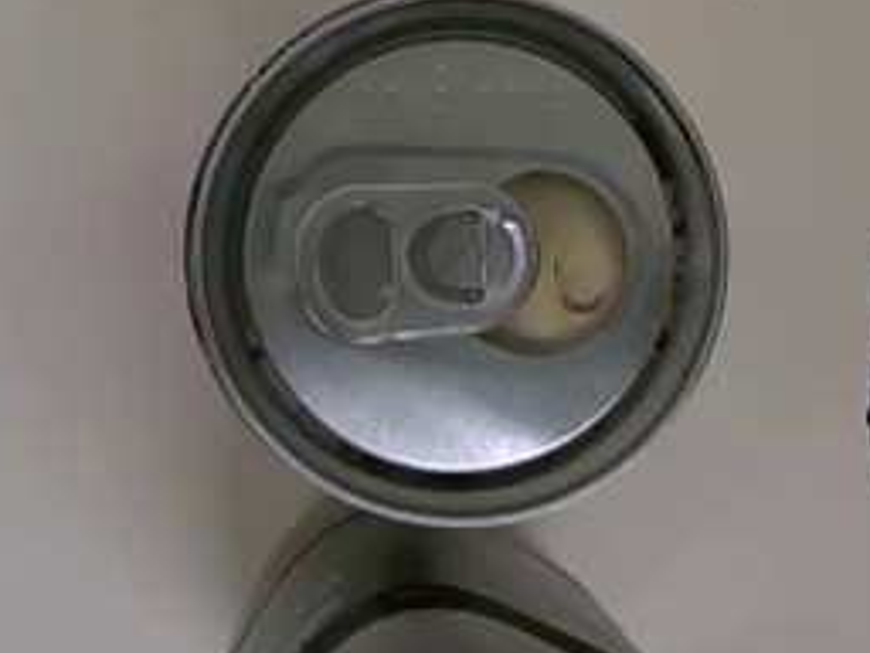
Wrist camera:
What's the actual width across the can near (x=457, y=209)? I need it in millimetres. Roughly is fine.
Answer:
54 millimetres.
